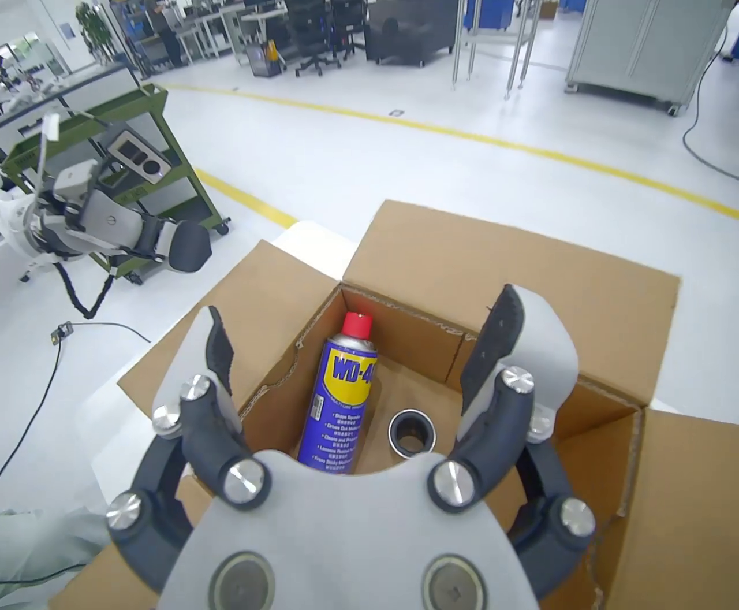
- depth of the small dark-mouthed tube @ <411, 432>
A rough figure will do. Use a full sentence.
- The distance between the lens and the small dark-mouthed tube @ <411, 432> is 32 cm.
- How far is the spray can @ <340, 405> to the small dark-mouthed tube @ <411, 432>? A rough figure will do. Use a full sentence.
- Measured point to point, the spray can @ <340, 405> and the small dark-mouthed tube @ <411, 432> are 9 cm apart.
- How far off is pixel <562, 208> from the box @ <508, 271>? A rough figure will do. Use a full sentence.
- A string stretched from the box @ <508, 271> to pixel <562, 208> would measure 154 cm.
- Pixel <471, 388> is less than 20 cm from camera, true? True or false?
- true
- Give me the range from the camera to the spray can @ <340, 405>. A rough figure will do. Tell me briefly.
- The spray can @ <340, 405> sits 30 cm from the camera.
- The box @ <508, 271> or pixel <465, 122>, which one's closer? Use a full sentence.
- From the camera's viewpoint, the closer of pixel <465, 122> and the box @ <508, 271> is the box @ <508, 271>.
